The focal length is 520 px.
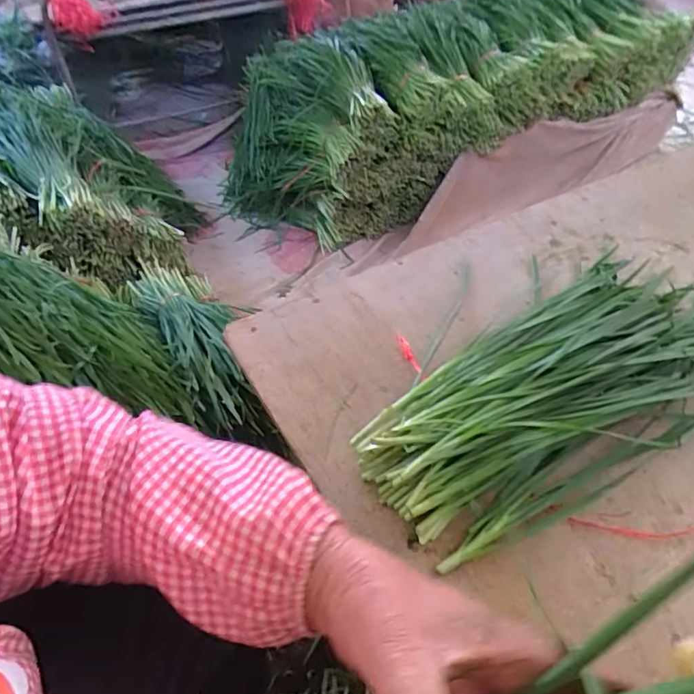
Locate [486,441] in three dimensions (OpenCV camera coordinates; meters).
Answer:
(0.107, 0.074, 0.405)

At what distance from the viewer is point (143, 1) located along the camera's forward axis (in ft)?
4.162

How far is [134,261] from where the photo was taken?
1093mm

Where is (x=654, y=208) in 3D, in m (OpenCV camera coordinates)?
(0.391, -0.176, 0.679)

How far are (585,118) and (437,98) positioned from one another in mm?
449

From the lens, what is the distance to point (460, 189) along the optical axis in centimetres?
130.3

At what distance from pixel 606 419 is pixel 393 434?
6.78 inches

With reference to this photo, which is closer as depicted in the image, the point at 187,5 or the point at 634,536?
the point at 634,536

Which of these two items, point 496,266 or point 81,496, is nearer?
point 81,496

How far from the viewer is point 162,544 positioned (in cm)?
23.6

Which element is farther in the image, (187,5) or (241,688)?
(187,5)

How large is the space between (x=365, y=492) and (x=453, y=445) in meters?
0.082

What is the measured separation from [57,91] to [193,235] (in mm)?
546

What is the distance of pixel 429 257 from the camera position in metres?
0.634

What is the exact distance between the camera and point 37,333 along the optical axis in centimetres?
62.9

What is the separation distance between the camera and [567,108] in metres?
1.271

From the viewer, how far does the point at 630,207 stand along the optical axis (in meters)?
0.689

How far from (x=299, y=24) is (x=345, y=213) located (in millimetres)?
813

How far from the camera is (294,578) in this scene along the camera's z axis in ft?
0.754

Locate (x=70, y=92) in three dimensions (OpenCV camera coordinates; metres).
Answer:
(-0.730, -0.671, 1.350)

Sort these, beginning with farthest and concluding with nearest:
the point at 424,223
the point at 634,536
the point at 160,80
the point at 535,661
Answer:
the point at 160,80
the point at 424,223
the point at 634,536
the point at 535,661

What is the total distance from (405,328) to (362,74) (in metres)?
0.882

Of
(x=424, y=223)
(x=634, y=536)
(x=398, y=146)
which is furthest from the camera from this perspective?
(x=424, y=223)
